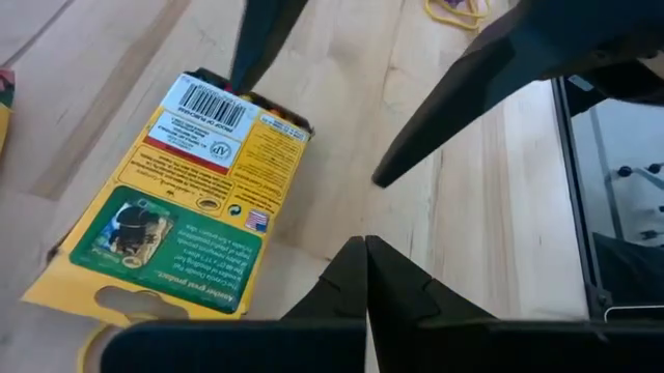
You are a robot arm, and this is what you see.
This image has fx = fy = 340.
the surface at <525, 237> depth estimate - 0.238 m
the surface at <184, 112> rearward offset from the surface at <99, 232> - 0.031 m
farther object (the surface at <438, 155> | the surface at <169, 160>) - the surface at <438, 155>
farther from camera (the surface at <541, 154> vs the surface at <346, 338>) - the surface at <541, 154>
spatial distance the surface at <346, 338> to the surface at <184, 112> - 0.149 m
Euclidean distance the surface at <525, 237> to the surface at <541, 154> - 0.089 m
